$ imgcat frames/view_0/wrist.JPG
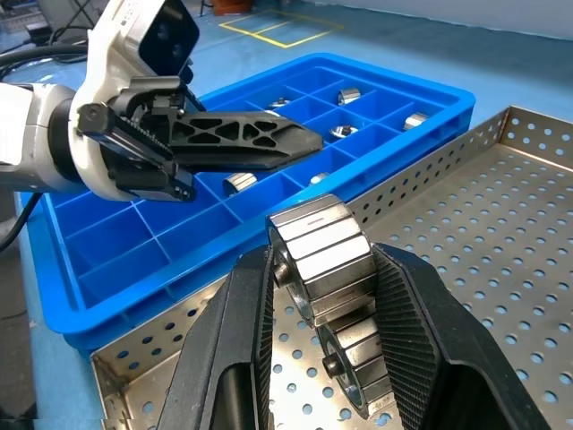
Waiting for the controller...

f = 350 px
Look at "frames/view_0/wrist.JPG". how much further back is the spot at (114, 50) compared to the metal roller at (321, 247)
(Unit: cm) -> That's about 7.8 cm.
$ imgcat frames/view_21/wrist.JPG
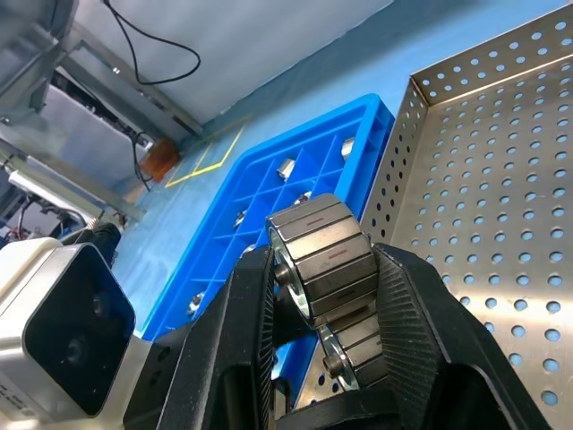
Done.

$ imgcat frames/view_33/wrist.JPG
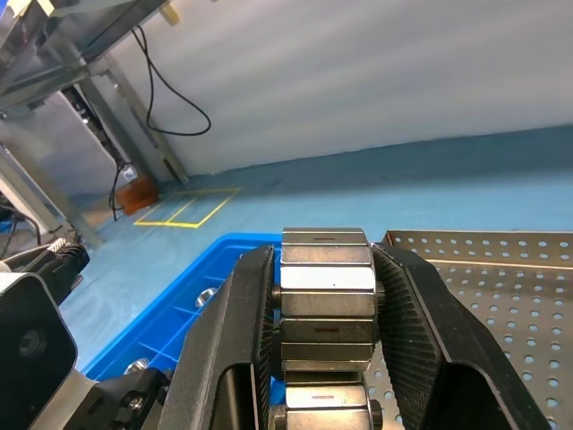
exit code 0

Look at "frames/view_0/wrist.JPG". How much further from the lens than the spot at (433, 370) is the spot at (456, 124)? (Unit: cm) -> 24.4 cm behind.
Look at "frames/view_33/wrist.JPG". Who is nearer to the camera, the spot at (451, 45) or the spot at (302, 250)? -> The spot at (302, 250) is nearer.
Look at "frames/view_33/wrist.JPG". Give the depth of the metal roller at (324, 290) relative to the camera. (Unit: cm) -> Close to 8.0 cm.
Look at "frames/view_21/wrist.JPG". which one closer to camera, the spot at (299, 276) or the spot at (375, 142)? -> the spot at (299, 276)
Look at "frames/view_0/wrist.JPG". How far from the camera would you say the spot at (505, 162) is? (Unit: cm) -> It's 32.7 cm away.
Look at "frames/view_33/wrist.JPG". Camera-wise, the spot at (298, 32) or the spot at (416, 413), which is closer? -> Should be the spot at (416, 413).
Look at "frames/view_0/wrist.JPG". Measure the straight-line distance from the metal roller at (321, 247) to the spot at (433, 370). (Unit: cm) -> ~4.0 cm
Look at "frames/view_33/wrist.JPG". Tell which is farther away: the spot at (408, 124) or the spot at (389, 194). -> It would be the spot at (408, 124).
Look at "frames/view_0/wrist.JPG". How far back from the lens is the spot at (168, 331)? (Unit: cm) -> Approximately 21.4 cm.
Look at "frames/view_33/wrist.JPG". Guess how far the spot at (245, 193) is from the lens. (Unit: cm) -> The camera is 76.8 cm from the spot at (245, 193).
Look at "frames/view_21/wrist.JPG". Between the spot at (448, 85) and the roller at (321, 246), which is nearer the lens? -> The closer one is the roller at (321, 246).
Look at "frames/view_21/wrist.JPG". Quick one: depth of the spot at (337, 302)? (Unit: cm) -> Approximately 9.2 cm.
